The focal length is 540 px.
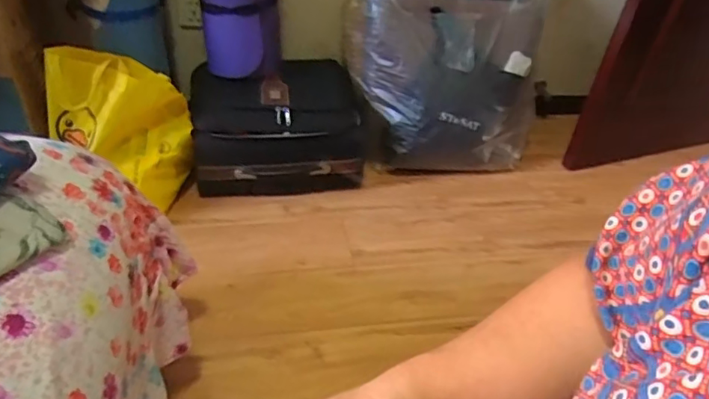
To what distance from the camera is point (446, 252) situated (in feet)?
4.268

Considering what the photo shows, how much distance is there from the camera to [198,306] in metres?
1.099

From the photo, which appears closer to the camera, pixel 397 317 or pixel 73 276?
pixel 73 276

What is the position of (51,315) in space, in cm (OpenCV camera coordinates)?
(-29.4, 11.3, 52.0)

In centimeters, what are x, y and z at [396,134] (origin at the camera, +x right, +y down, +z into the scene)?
(11.0, -17.4, 142.6)

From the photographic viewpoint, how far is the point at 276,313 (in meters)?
1.106

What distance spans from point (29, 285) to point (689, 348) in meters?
0.545

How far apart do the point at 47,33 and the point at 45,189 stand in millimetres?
870

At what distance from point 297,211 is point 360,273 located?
0.819 feet

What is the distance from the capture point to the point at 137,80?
1197mm

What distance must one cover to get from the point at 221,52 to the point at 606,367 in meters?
1.161

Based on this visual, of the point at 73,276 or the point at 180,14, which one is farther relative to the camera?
the point at 180,14

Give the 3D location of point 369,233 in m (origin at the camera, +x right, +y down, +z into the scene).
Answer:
(0.038, 0.084, 1.323)

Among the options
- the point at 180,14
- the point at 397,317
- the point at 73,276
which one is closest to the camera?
the point at 73,276

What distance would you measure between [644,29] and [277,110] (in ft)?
3.400

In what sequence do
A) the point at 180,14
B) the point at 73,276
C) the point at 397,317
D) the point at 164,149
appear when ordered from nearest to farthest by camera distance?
the point at 73,276 < the point at 397,317 < the point at 164,149 < the point at 180,14

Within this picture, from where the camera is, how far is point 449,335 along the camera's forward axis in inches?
43.94

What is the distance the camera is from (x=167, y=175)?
4.224ft

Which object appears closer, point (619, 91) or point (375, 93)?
point (375, 93)

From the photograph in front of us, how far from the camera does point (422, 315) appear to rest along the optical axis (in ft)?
3.736

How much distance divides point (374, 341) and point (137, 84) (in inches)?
30.16

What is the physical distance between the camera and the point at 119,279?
0.638 meters

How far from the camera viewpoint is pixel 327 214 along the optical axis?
4.441 ft
